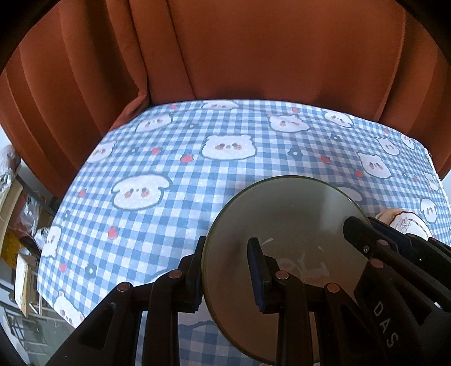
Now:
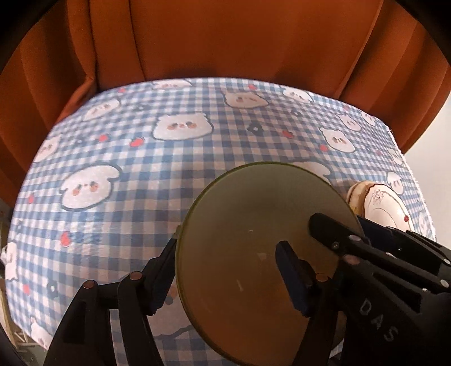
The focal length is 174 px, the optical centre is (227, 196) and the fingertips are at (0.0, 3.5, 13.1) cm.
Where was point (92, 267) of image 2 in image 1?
[134, 259]
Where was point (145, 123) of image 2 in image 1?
[195, 141]
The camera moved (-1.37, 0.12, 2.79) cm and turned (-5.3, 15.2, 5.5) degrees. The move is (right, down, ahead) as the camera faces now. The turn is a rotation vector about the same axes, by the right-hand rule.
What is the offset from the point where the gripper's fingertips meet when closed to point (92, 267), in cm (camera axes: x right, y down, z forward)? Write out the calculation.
Same point in image 1: (134, 259)
Lens distortion: too large to triangulate
Depth by eye: about 14.5 cm
Right of the camera: about -15.7 cm
Down from the camera: about 8.2 cm
From the fingertips = (right, down, depth) - fingertips = (-15.7, 8.2, 14.5) - (0.0, 3.5, 13.1) = (-15.7, 4.7, 1.4) cm
Between the fingers? no
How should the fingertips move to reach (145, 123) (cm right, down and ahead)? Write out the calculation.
Same point in image 1: (195, 141)
Lens distortion: too large to triangulate
Depth by eye: about 26.7 cm
Right of the camera: about -14.6 cm
Down from the camera: about -13.1 cm
From the fingertips = (right, down, depth) - fingertips = (-14.6, -13.1, 26.7) - (0.0, 3.5, 13.1) = (-14.6, -16.6, 13.6) cm
Between the fingers? no
